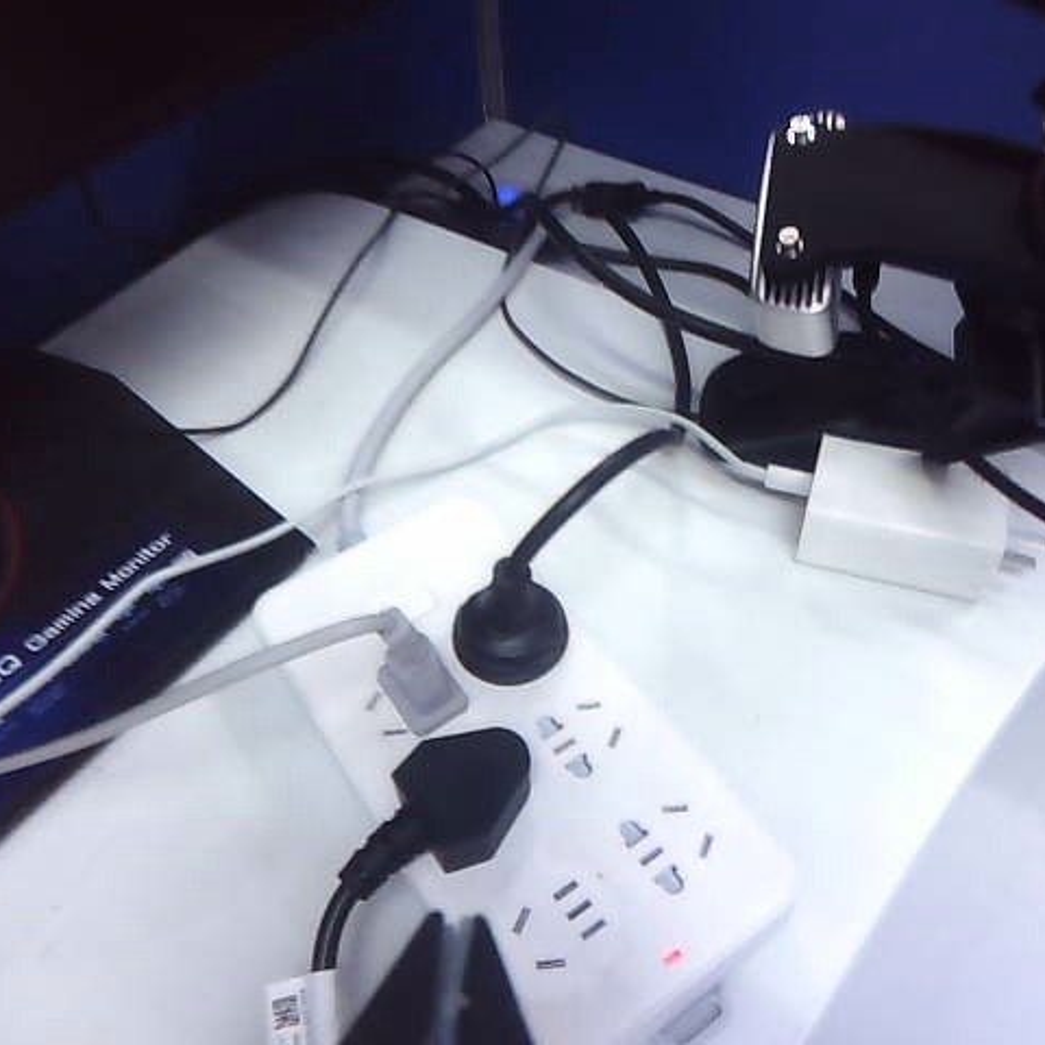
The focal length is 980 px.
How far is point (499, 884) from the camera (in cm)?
27.8
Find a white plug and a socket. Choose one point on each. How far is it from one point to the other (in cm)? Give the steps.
White plug: at (893, 517), depth ~ 35.4 cm
Socket: at (632, 880), depth ~ 27.6 cm
Difference in the image plane ~ 14.3 cm
Depth difference = 35.4 - 27.6 = 7.8 cm
Straight-line distance = sqrt(difference in the image plane**2 + depth difference**2) = sqrt(14.3**2 + 7.8**2) = 16.3 cm
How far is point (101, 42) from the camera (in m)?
0.32
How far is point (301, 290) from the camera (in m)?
0.51
